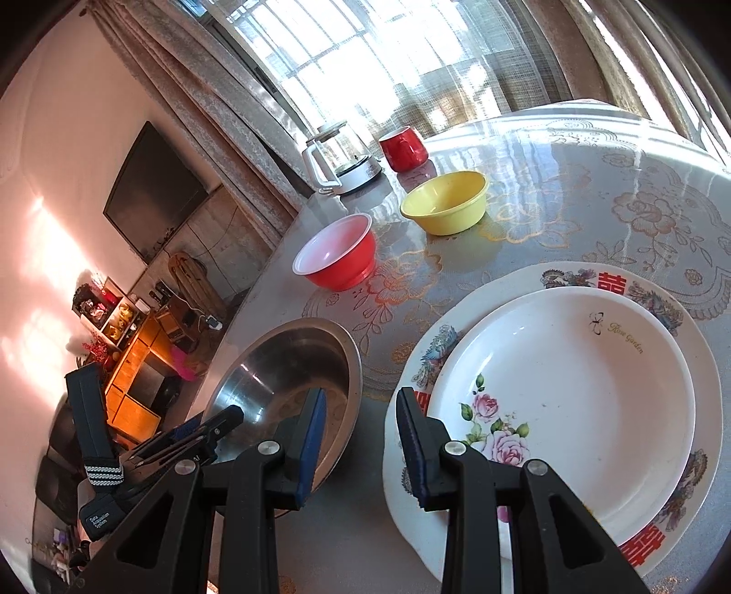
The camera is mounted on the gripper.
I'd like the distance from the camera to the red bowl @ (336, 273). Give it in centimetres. 30.8 centimetres
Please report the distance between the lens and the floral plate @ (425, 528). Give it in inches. 4.0 inches
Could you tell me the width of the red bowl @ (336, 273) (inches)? 3.4 inches
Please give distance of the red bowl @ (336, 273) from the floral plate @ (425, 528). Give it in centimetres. 26.0 centimetres
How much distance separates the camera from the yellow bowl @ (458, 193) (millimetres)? 328 millimetres
